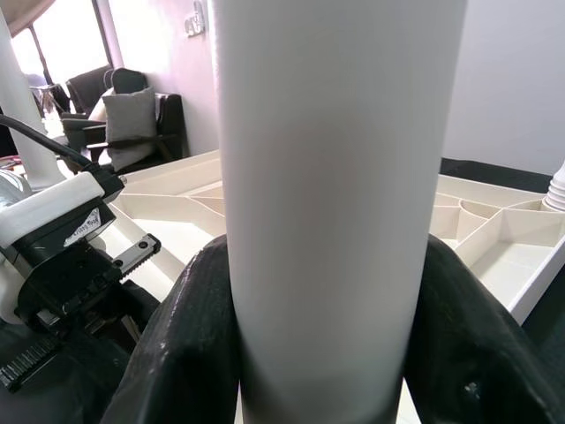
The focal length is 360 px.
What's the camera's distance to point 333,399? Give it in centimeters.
Looks like 6.0 centimeters.

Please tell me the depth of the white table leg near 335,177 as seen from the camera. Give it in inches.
It's 2.1 inches away.

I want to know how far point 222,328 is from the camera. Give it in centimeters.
It's about 5.8 centimeters away.

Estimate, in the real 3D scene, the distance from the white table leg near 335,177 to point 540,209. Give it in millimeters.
approx 334 millimeters

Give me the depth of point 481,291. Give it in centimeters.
Estimated at 6.0 centimeters.

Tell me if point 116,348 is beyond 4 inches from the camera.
Yep.

